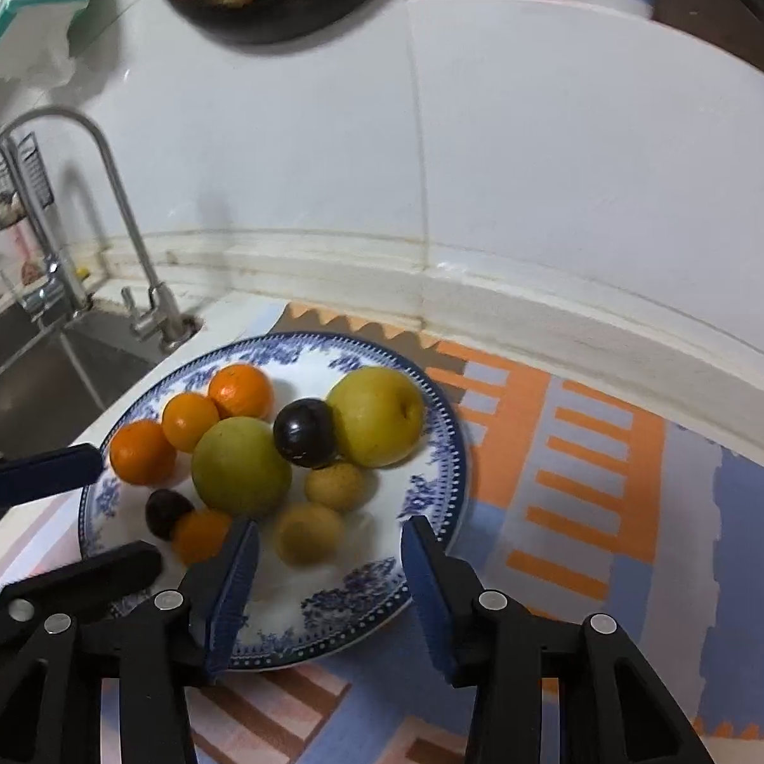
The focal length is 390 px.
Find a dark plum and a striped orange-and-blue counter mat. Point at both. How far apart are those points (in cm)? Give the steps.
Dark plum: pixel (305, 432), depth ≈ 16.3 cm
Striped orange-and-blue counter mat: pixel (597, 492), depth ≈ 16.5 cm
Gap across the image ≈ 15.1 cm
Depth gap = 16.5 - 16.3 = 0.2 cm
Total distance = √(gap across the image² + depth gap²) = √(15.1² + 0.2²) = 15.1 cm
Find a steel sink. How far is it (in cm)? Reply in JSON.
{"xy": [7, 391], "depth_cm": 37.8}
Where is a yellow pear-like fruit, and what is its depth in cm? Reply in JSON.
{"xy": [376, 416], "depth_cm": 17.0}
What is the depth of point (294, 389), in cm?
24.6
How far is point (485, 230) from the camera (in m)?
0.221
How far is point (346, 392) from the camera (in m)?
0.178
